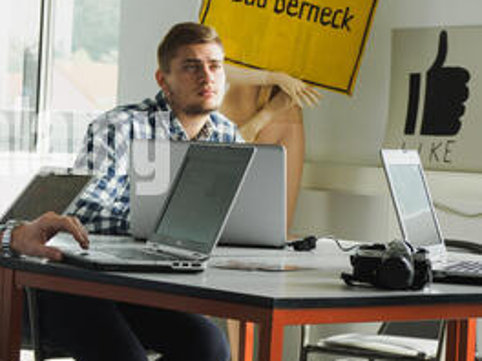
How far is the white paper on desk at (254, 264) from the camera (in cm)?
276.3
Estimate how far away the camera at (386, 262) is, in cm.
244.9
